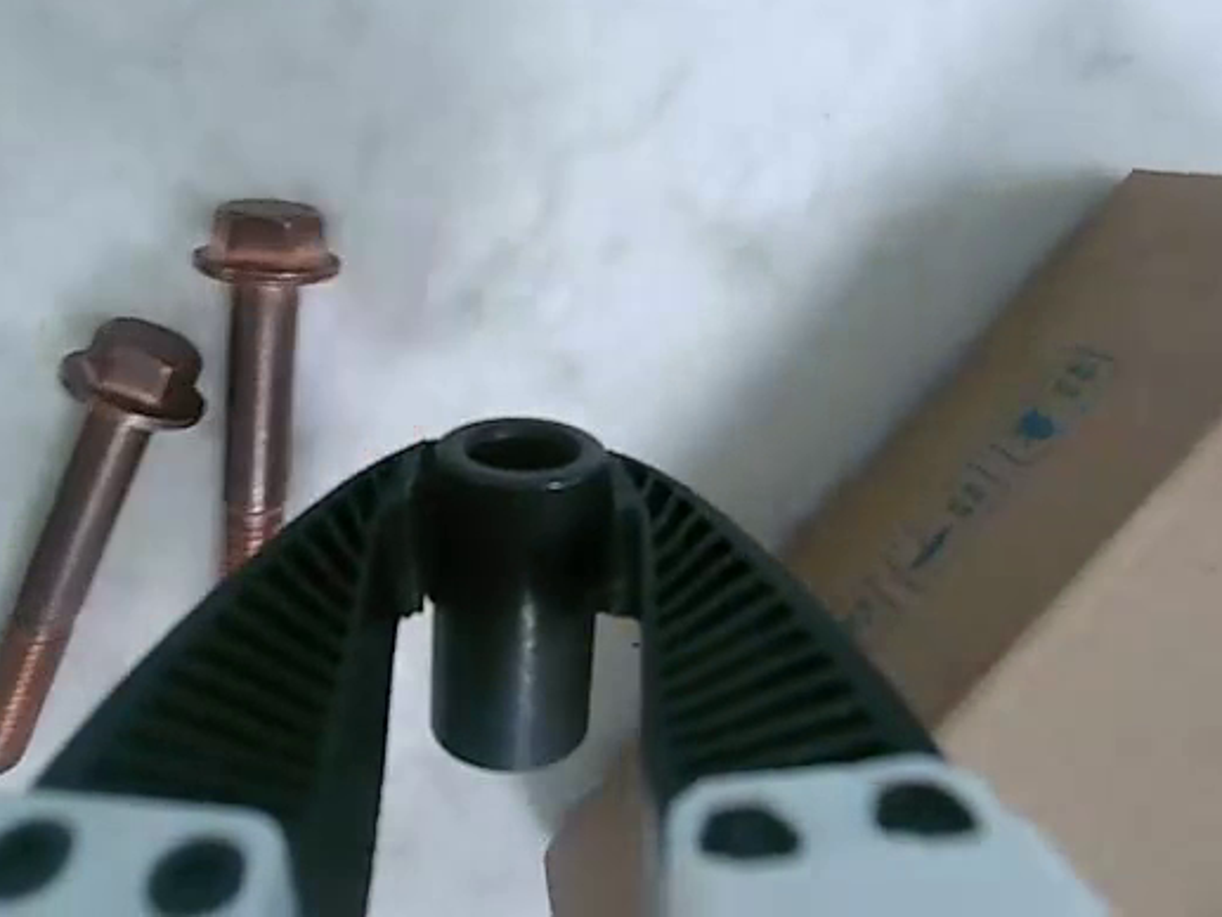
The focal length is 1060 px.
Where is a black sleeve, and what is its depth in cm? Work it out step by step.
Pixel: (511, 610)
Opposite edges: (522, 419), (522, 769)
Size in pixels = 769 - 419 = 350 px
True size ~ 4.1 cm
Distance = focal length * true size / size in pixels = 1060 * 4.1 / 350 = 12.4 cm
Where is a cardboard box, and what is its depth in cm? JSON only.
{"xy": [1114, 495], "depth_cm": 12.8}
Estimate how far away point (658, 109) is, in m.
0.168
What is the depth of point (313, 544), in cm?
11.1
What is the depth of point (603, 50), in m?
0.165
